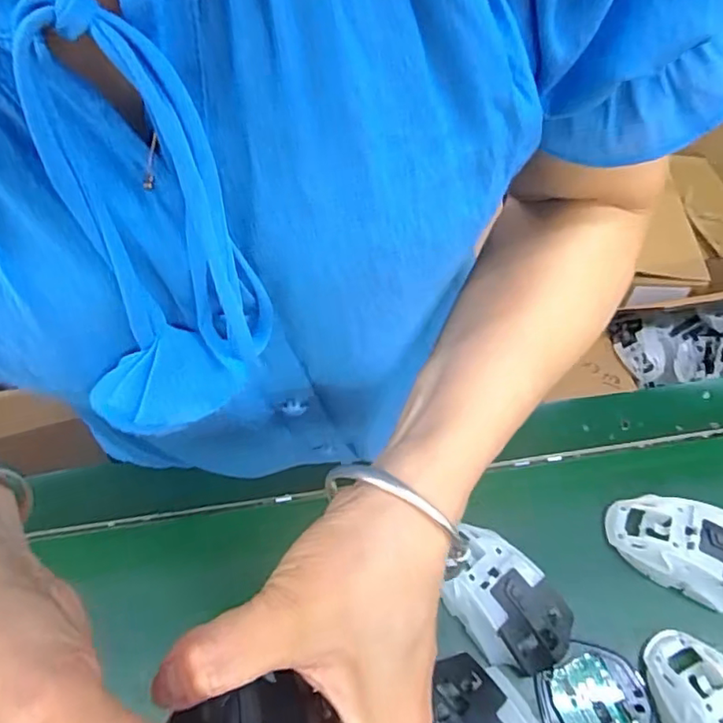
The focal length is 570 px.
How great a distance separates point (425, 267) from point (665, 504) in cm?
35.1

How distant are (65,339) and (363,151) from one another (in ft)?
0.382

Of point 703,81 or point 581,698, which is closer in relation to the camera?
point 703,81

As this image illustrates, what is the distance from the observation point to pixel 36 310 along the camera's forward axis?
17.6 cm

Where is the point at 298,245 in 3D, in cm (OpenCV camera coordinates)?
(-2.1, -3.9, 18.5)

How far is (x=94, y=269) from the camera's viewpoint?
17.4 centimetres

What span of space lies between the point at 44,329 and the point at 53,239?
3.5 cm

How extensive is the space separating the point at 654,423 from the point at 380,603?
0.409m

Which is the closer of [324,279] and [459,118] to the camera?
[459,118]

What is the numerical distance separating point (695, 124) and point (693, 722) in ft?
1.199

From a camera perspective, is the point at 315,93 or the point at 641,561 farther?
the point at 641,561

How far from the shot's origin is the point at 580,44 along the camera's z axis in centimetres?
16.5

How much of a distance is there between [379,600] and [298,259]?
11.4cm

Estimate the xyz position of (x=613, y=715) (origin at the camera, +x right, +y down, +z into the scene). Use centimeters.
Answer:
(16.7, 23.4, 38.7)

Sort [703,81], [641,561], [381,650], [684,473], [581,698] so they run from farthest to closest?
[684,473]
[641,561]
[581,698]
[703,81]
[381,650]

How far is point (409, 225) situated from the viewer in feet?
0.607

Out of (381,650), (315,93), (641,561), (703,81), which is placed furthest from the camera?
(641,561)

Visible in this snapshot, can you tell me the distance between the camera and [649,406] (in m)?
0.519

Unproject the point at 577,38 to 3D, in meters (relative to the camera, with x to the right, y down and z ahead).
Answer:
(0.063, -0.095, 0.165)

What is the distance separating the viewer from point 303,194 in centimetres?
17.2

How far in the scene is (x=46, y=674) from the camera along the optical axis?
15.2 centimetres

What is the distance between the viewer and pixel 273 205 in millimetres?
176

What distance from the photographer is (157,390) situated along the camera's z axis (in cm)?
20.5
